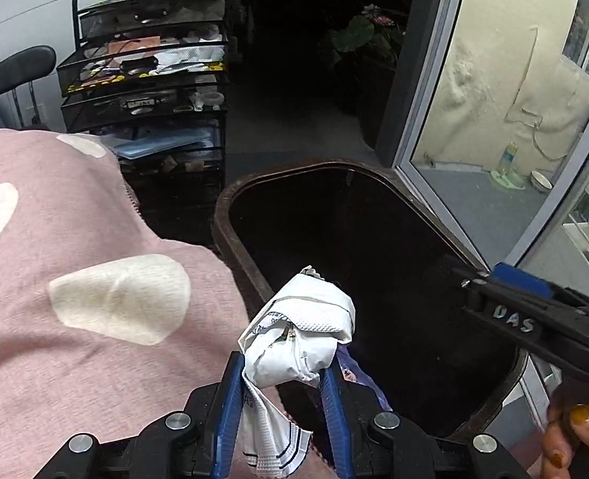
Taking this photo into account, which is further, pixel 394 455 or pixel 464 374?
pixel 464 374

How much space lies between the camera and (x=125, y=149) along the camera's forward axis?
1.993 ft

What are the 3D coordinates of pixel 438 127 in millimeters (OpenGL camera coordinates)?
(709, 568, -1452)

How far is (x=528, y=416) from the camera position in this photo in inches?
29.95

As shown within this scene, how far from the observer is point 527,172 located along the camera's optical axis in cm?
183.7

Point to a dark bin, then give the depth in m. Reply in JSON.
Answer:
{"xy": [229, 217], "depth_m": 0.296}

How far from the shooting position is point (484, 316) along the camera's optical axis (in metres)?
0.136

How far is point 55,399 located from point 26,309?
0.144 feet

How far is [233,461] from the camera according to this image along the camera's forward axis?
113 mm

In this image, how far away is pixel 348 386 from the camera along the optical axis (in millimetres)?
92

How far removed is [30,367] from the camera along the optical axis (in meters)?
0.101

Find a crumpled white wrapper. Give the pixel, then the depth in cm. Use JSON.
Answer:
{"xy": [298, 335], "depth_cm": 10.3}

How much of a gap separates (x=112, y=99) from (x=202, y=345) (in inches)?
22.42

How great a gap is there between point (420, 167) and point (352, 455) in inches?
66.89

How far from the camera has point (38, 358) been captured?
105 millimetres

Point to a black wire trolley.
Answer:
[144,73]

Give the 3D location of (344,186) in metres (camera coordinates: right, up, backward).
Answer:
(0.060, 0.064, -0.386)

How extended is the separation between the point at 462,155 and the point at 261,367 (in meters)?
1.870

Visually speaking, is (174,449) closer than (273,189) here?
Yes

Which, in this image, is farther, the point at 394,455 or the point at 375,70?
the point at 375,70

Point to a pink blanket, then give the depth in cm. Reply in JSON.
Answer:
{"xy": [80, 378], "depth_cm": 10.7}
